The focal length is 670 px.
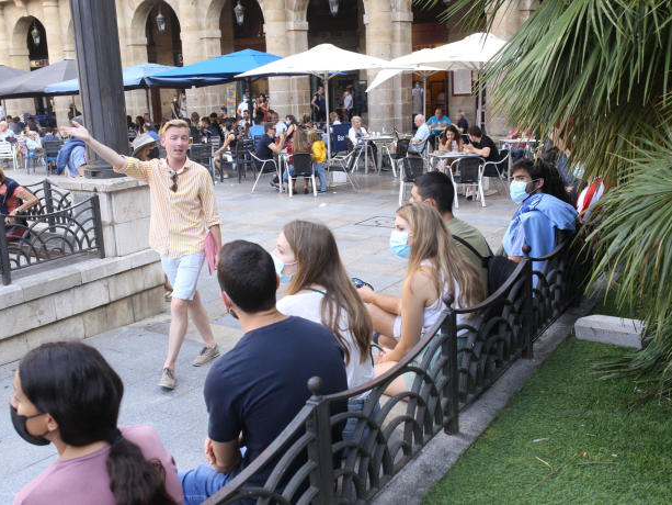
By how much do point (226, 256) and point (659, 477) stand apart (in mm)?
2392

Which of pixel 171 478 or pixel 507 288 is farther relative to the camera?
pixel 507 288

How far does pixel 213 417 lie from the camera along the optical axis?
240 centimetres

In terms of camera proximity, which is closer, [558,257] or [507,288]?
[507,288]

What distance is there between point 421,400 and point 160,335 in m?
3.19

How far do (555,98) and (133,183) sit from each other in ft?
12.8

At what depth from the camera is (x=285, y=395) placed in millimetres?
2395

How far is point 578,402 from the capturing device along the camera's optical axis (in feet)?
13.6

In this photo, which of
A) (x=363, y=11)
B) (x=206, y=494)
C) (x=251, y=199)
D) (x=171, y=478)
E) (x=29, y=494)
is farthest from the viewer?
(x=363, y=11)

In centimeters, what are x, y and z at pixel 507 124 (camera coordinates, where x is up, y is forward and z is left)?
(78, 413, -104)

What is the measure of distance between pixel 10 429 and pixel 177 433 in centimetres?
113

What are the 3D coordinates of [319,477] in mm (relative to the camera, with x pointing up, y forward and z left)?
(-848, 2550, 62)

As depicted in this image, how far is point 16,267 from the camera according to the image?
554cm

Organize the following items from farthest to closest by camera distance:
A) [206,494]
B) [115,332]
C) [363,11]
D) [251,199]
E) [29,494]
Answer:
[363,11], [251,199], [115,332], [206,494], [29,494]

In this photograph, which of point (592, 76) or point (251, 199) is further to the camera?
point (251, 199)

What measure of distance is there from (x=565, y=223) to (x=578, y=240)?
0.83 ft

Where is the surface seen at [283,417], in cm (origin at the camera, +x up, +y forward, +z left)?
(-59, 242, 19)

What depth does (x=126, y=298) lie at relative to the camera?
619 cm

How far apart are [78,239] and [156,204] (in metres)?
1.41

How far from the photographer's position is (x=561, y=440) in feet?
12.1

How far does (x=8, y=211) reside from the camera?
703cm

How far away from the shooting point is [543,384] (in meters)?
4.41

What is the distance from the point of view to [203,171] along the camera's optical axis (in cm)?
491
